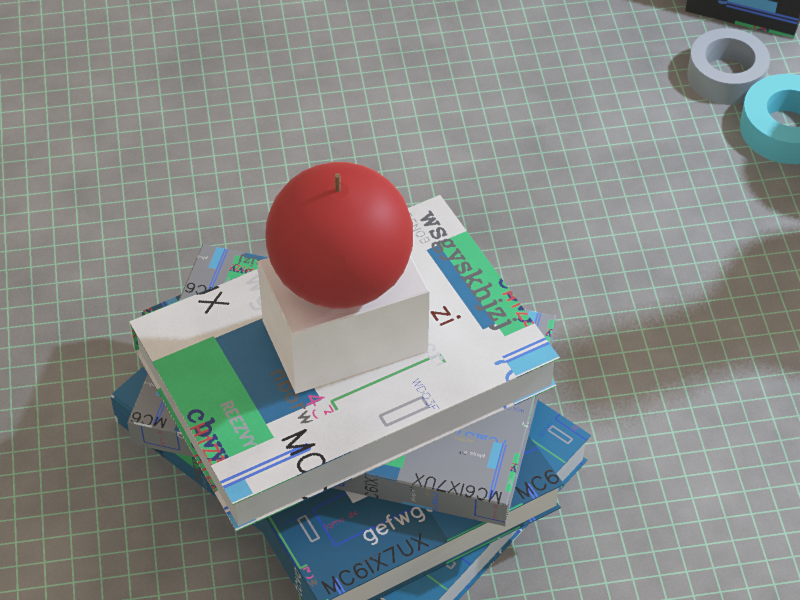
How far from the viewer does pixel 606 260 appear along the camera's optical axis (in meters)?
1.086

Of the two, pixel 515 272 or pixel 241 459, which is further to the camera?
pixel 515 272

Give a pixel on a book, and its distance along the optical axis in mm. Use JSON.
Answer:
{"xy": [350, 416], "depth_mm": 902}

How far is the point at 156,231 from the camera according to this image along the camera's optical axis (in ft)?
3.603

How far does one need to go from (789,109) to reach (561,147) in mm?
149

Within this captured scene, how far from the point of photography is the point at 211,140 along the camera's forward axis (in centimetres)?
114.4

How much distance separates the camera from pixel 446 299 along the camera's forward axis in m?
0.947

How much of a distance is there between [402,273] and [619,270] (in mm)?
250

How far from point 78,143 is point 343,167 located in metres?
0.338

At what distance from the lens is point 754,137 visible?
1.133 meters

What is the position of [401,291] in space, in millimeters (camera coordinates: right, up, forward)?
(1, 4, 887)

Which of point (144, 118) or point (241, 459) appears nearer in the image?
point (241, 459)

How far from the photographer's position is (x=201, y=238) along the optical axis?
109.5cm

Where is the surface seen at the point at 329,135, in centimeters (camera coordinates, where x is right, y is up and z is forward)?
(-4.4, 10.3, 114.7)

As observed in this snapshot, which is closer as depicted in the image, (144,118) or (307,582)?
(307,582)

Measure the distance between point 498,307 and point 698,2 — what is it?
0.361m

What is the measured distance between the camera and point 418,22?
1.210 m

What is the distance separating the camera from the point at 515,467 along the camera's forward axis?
35.98 inches
